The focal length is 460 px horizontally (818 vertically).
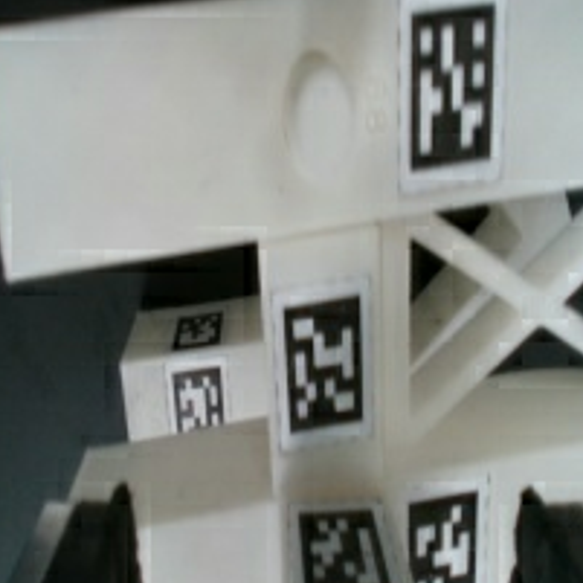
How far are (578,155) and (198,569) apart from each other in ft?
0.39

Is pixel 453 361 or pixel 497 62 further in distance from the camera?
pixel 453 361

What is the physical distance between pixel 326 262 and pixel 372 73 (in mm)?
29

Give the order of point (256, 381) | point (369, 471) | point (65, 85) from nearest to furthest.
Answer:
1. point (65, 85)
2. point (369, 471)
3. point (256, 381)

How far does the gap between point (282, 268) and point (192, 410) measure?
9.5 centimetres

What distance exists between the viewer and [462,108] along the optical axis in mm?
110

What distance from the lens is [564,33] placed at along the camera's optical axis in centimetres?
10.9

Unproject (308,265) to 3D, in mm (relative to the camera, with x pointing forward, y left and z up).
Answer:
(119, -5, 4)

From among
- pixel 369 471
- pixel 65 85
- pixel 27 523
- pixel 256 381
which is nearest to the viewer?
pixel 65 85

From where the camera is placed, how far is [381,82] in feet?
0.35

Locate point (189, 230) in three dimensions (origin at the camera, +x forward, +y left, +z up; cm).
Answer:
(11.1, 2.5, 0.8)

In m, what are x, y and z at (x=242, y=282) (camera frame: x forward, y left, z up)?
(0.218, 0.024, 0.002)

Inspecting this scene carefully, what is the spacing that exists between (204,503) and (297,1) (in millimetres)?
82

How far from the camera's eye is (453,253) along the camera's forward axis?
0.423 feet

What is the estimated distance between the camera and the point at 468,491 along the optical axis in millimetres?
134

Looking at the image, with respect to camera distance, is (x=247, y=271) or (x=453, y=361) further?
(x=247, y=271)

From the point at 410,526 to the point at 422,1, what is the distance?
82mm

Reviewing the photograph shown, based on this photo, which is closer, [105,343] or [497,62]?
[497,62]

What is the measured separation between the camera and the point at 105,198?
0.353 feet

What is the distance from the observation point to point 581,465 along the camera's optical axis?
133 mm

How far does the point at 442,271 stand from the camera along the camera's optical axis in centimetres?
21.1

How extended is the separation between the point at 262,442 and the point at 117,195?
2.49 inches

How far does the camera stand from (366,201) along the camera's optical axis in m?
0.11
